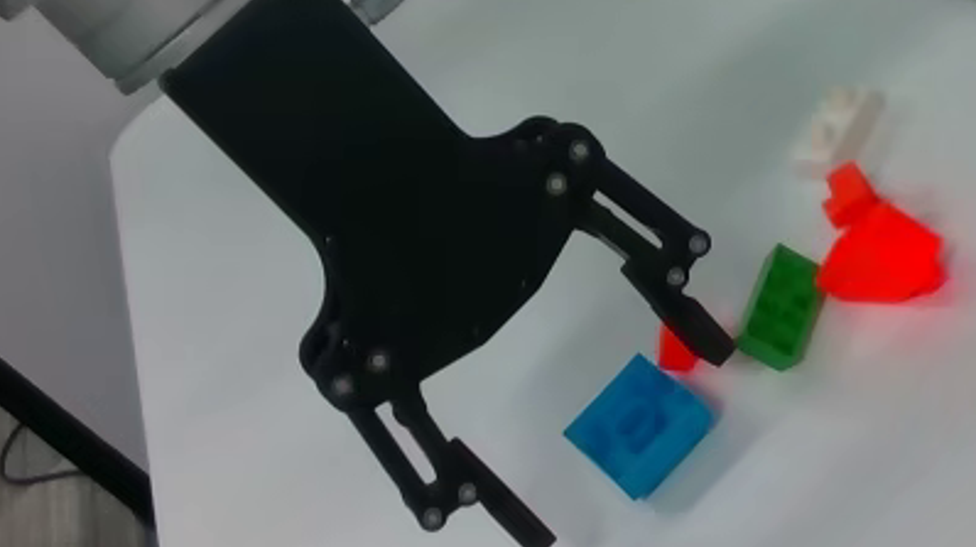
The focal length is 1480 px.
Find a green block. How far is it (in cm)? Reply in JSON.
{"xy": [781, 305], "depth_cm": 40.2}
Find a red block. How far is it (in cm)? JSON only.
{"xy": [884, 253], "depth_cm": 39.0}
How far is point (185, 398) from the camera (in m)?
0.574
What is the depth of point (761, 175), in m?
0.466
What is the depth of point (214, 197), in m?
0.688
